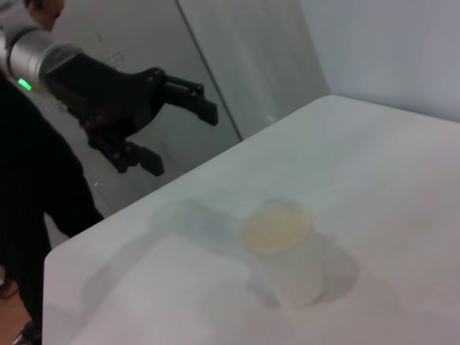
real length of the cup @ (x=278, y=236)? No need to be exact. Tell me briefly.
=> Best guess, 4 inches.
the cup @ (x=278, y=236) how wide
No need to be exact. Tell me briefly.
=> About 2 inches.
